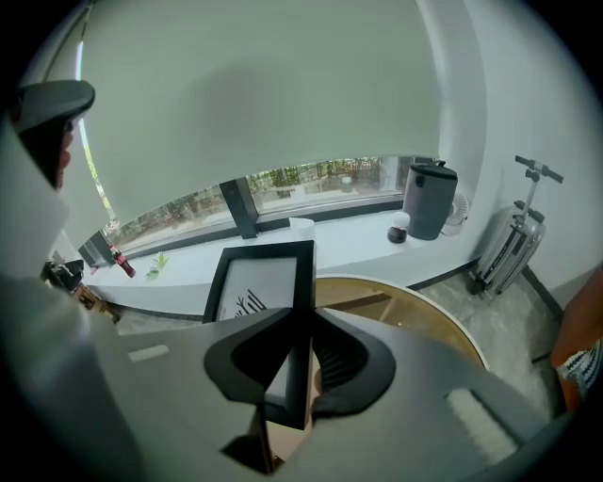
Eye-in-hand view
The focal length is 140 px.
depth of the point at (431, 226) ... 0.415 meters.
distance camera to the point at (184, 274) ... 0.506 meters.
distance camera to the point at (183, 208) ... 0.689 meters.
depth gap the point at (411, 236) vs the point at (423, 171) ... 0.135 meters.
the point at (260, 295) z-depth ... 0.119 meters.
